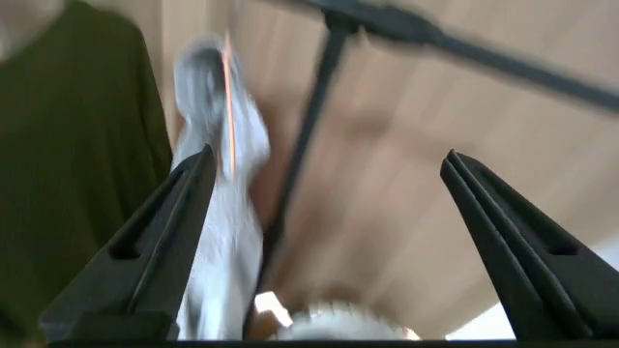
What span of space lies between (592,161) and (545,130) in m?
0.13

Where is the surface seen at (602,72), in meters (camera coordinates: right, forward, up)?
(0.507, 0.532, 0.179)

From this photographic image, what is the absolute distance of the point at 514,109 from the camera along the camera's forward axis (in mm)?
604

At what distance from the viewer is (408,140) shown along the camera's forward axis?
66.5 cm

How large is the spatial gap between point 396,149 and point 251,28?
1.263 ft

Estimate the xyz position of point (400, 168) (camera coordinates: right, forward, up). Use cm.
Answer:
(21.8, 72.7, 1.7)

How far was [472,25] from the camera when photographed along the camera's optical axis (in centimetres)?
48.4

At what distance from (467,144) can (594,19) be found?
0.27 metres

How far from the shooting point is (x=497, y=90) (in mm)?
573

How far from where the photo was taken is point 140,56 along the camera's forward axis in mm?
508

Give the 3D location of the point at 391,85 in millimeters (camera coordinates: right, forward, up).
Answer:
(153, 565, 163)

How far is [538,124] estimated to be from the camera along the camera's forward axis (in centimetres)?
62.2

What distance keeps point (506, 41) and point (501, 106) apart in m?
0.14

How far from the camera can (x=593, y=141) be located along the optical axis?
61.5cm

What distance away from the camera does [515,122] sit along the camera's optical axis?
0.62 meters

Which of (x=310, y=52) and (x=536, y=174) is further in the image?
(x=536, y=174)

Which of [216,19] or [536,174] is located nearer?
[216,19]

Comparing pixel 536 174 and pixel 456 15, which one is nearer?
pixel 456 15

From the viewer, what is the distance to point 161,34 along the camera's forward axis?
0.48 metres

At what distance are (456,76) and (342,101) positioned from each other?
20.3 cm

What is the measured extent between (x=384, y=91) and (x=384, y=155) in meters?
0.17
